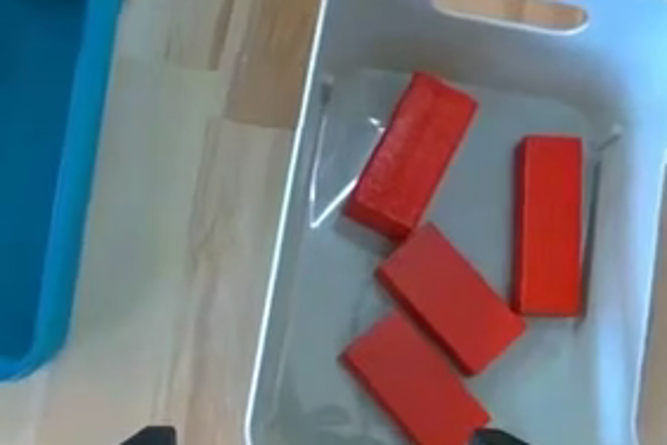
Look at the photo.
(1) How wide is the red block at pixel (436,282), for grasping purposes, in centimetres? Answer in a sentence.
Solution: The red block at pixel (436,282) is approximately 3.0 cm in width.
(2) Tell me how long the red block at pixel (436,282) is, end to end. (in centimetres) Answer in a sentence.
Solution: The true length of the red block at pixel (436,282), not its pixel size, is 5.9 cm.
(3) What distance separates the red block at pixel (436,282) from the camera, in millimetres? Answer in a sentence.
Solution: From where the picture was taken, the red block at pixel (436,282) is about 315 mm away.
